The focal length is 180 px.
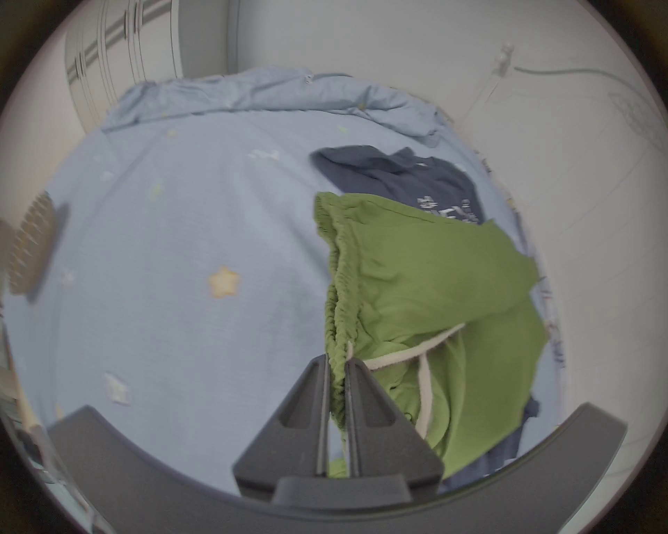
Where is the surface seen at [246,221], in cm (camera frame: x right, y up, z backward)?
(-11.2, 5.8, -21.3)

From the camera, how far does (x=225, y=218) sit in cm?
20.9

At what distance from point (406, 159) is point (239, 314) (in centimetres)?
39.0

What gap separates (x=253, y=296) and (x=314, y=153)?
249 mm

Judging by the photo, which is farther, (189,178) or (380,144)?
(380,144)

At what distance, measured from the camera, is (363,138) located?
0.373 metres

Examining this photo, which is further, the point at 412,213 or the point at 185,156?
the point at 185,156

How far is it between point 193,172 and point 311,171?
0.664 ft

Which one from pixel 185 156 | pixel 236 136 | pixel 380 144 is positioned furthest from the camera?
pixel 380 144

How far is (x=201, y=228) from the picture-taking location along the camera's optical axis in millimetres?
197

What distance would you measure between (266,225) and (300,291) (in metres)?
0.097

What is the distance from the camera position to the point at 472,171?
1.453 ft

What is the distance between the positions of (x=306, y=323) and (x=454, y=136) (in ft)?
2.825

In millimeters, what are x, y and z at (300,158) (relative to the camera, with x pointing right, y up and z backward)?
(-61, 194, -289)

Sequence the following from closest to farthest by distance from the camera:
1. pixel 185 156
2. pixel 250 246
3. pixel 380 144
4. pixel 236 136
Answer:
pixel 250 246, pixel 185 156, pixel 236 136, pixel 380 144

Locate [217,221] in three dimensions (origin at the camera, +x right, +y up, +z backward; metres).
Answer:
(-0.150, 0.058, -0.205)

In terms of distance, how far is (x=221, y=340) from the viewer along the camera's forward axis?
0.153 m

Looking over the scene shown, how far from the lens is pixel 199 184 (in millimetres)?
225

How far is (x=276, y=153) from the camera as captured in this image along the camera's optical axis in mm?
284

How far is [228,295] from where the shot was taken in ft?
0.567

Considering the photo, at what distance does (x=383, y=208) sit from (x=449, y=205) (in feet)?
0.650

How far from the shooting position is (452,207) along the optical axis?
29.6 cm

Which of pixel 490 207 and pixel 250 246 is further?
pixel 490 207
